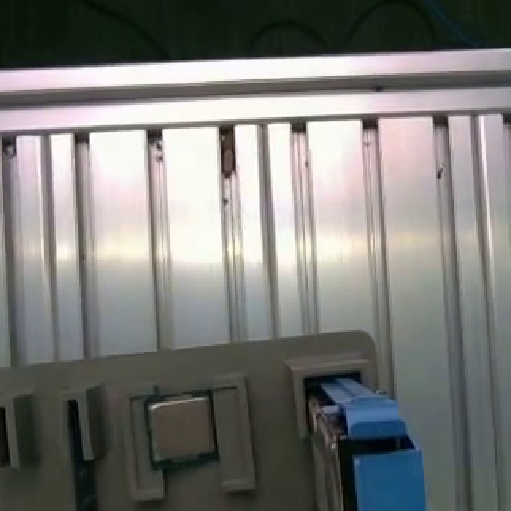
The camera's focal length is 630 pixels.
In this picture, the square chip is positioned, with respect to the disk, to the left.
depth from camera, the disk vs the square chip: closer
